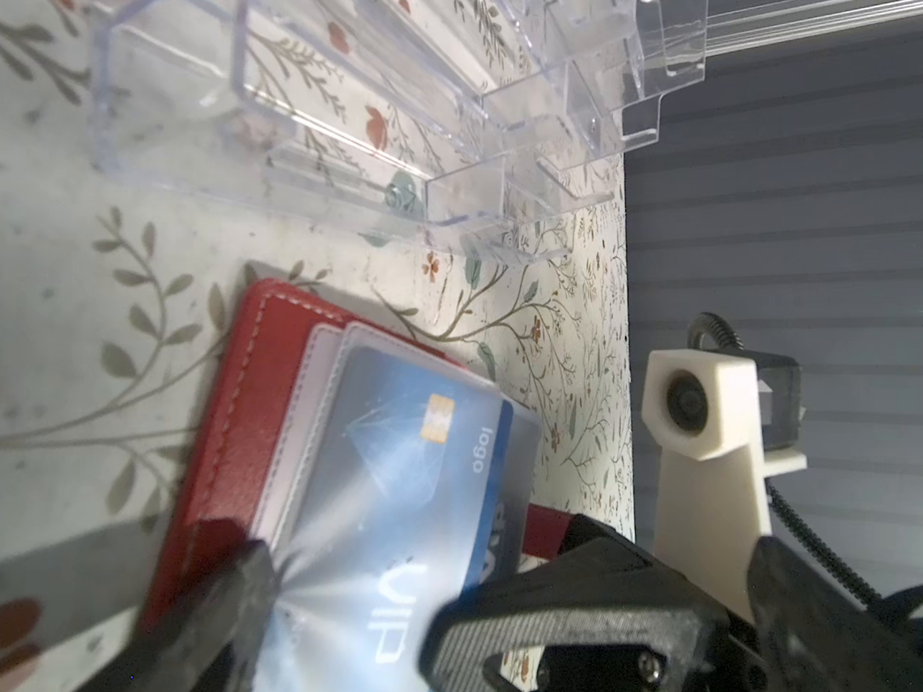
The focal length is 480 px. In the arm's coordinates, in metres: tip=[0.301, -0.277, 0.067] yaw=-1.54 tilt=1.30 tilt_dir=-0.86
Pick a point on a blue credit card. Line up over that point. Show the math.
Blue credit card: at (415, 469)
Going straight down, the gripper lands at: (362, 543)
Offset right in the image ≈ 0.014 m
Offset up in the image ≈ 0.013 m
Image right, in the arm's axes = (cos(yaw), sin(yaw)) = (cos(-1.54), sin(-1.54)) = (0.031, -1.000)
Image up, in the arm's axes = (-sin(yaw), cos(yaw)) = (1.000, 0.031)
Move = offset right × image right + offset up × image up = 0.014 × (0.031, -1.000) + 0.013 × (1.000, 0.031) = (0.013, -0.014) m
Target = tip + move = (0.301, -0.277) + (0.013, -0.014) = (0.314, -0.291) m
Length of the move = √(0.013² + (-0.014)²) = 0.019 m
Lined up already (within 0.02 m)? 0.019 < 0.02, so yes
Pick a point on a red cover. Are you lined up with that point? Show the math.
Red cover: at (236, 425)
Going straight down, the gripper lands at: (362, 543)
Offset right in the image ≈ -0.027 m
Offset up in the image ≈ 0.025 m
Image right, in the arm's axes = (cos(yaw), sin(yaw)) = (cos(-1.54), sin(-1.54)) = (0.031, -1.000)
Image up, in the arm's axes = (-sin(yaw), cos(yaw)) = (1.000, 0.031)
Move = offset right × image right + offset up × image up = -0.027 × (0.031, -1.000) + 0.025 × (1.000, 0.031) = (0.024, 0.028) m
Target = tip + move = (0.301, -0.277) + (0.024, 0.028) = (0.325, -0.249) m
Length of the move = √(0.024² + 0.028²) = 0.037 m
Lined up (within 0.02 m)? 0.037 ≥ 0.02, so no
